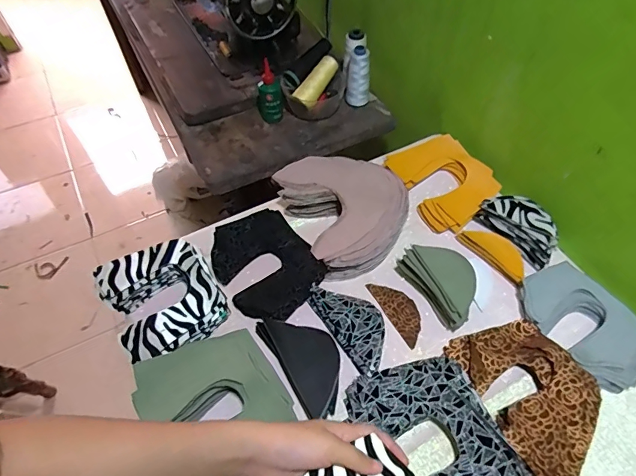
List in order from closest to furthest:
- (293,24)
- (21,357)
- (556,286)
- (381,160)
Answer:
(556,286) → (381,160) → (293,24) → (21,357)

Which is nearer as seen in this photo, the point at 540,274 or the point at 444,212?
the point at 540,274

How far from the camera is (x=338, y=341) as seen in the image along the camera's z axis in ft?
1.839

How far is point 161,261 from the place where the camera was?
0.592 meters

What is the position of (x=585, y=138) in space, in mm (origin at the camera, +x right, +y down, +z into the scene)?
(342, -127, 542)

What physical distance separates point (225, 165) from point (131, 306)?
0.291 metres

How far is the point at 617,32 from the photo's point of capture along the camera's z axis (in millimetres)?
462

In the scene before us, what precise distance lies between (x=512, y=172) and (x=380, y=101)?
1.091 ft

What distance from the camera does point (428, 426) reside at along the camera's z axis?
50.9cm

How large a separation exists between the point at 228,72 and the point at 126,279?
0.504 metres

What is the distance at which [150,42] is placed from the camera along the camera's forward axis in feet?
3.249

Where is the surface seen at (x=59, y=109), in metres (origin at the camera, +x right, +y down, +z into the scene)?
(-1.189, -0.591, 2.033)

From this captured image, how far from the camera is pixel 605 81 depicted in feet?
1.603

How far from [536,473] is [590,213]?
1.125 feet

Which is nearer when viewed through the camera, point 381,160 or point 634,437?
point 634,437

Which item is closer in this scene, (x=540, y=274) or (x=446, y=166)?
(x=540, y=274)

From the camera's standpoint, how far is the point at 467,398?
0.495 metres

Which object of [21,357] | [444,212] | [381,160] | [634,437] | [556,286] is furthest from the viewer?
[21,357]

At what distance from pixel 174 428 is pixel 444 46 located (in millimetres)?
667

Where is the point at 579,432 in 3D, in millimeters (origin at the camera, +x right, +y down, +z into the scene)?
(296, 220, 474)

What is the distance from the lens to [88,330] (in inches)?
53.67

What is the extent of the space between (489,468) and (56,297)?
1.440 meters

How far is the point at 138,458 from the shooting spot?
34.1 cm
